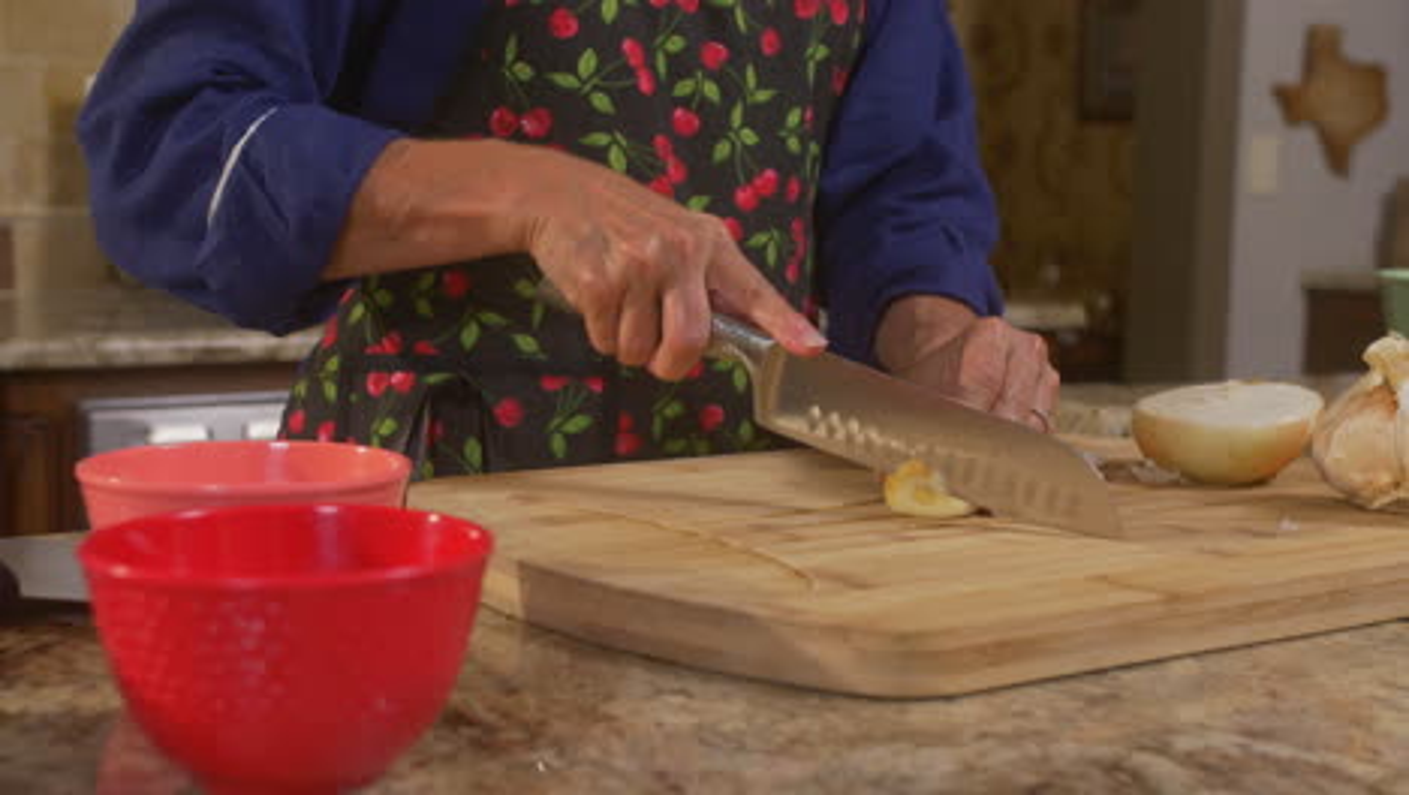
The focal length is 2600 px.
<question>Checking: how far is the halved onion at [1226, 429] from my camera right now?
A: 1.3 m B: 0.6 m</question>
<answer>A: 1.3 m</answer>
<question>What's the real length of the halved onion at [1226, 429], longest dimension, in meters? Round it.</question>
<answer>0.1 m</answer>
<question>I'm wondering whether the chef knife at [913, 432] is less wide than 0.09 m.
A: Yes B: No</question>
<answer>A: Yes</answer>
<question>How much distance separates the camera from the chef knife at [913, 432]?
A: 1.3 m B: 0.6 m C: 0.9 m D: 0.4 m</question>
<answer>A: 1.3 m</answer>
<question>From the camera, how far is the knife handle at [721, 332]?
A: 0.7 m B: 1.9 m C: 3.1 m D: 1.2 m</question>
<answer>D: 1.2 m</answer>
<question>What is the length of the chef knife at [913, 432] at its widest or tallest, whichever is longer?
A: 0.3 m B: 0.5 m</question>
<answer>A: 0.3 m</answer>
